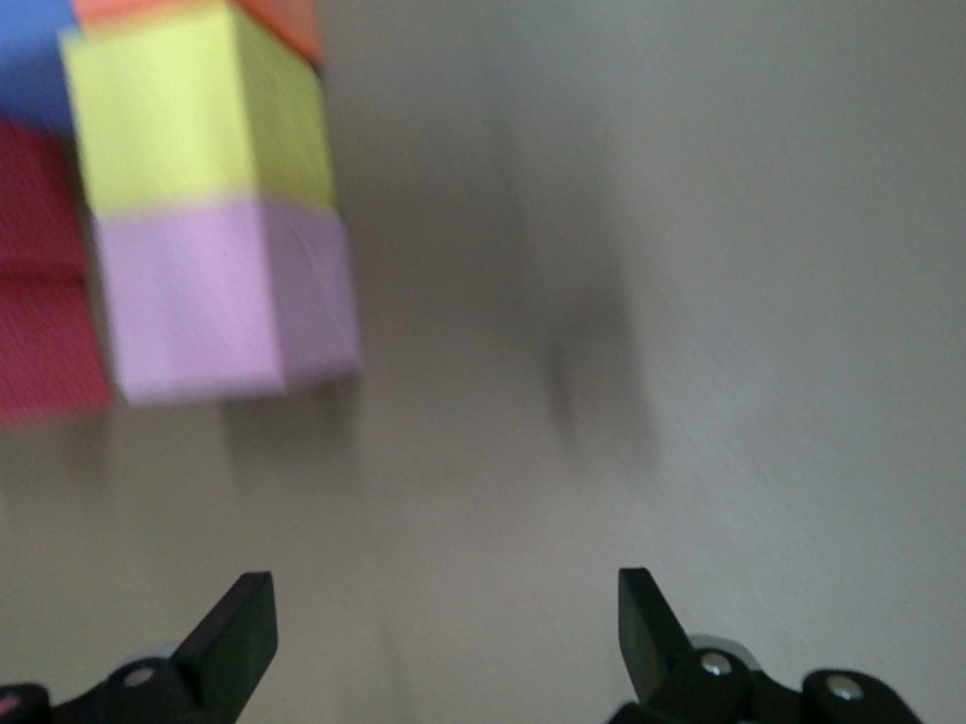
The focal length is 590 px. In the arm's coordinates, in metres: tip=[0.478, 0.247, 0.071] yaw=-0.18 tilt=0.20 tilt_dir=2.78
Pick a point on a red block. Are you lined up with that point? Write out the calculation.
Red block: pixel (52, 370)
Where the gripper would land: (493, 498)
Offset right in the picture ~ -0.185 m
Offset up in the picture ~ 0.053 m
Picture right, in the arm's axes = (cos(yaw), sin(yaw)) = (cos(-0.18), sin(-0.18)) = (0.984, -0.179)
Picture up, in the arm's axes = (-sin(yaw), cos(yaw)) = (0.179, 0.984)
Move = offset right * picture right + offset up * picture up = -0.185 * (0.984, -0.179) + 0.053 * (0.179, 0.984) = (-0.173, 0.085) m
Target = tip + move = (0.478, 0.247) + (-0.173, 0.085) = (0.305, 0.332) m
Length of the move = sqrt((-0.173)**2 + 0.085**2) = 0.193 m
Lined up (within 0.02 m)? 0.193 >= 0.02, so no
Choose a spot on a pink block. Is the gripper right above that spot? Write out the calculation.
Pink block: pixel (230, 294)
Where the gripper would land: (493, 498)
Offset right in the picture ~ -0.065 m
Offset up in the picture ~ 0.081 m
Picture right, in the arm's axes = (cos(yaw), sin(yaw)) = (cos(-0.18), sin(-0.18)) = (0.984, -0.179)
Picture up, in the arm's axes = (-sin(yaw), cos(yaw)) = (0.179, 0.984)
Move = offset right * picture right + offset up * picture up = -0.065 * (0.984, -0.179) + 0.081 * (0.179, 0.984) = (-0.049, 0.091) m
Target = tip + move = (0.478, 0.247) + (-0.049, 0.091) = (0.429, 0.338) m
Length of the move = sqrt((-0.049)**2 + 0.091**2) = 0.103 m
Lined up (within 0.02 m)? 0.103 >= 0.02, so no
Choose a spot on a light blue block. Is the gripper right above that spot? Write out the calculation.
Light blue block: pixel (35, 98)
Where the gripper would land: (493, 498)
Offset right in the picture ~ -0.182 m
Offset up in the picture ~ 0.164 m
Picture right, in the arm's axes = (cos(yaw), sin(yaw)) = (cos(-0.18), sin(-0.18)) = (0.984, -0.179)
Picture up, in the arm's axes = (-sin(yaw), cos(yaw)) = (0.179, 0.984)
Move = offset right * picture right + offset up * picture up = -0.182 * (0.984, -0.179) + 0.164 * (0.179, 0.984) = (-0.150, 0.194) m
Target = tip + move = (0.478, 0.247) + (-0.150, 0.194) = (0.328, 0.441) m
Length of the move = sqrt((-0.150)**2 + 0.194**2) = 0.245 m
Lined up (within 0.02 m)? 0.245 >= 0.02, so no
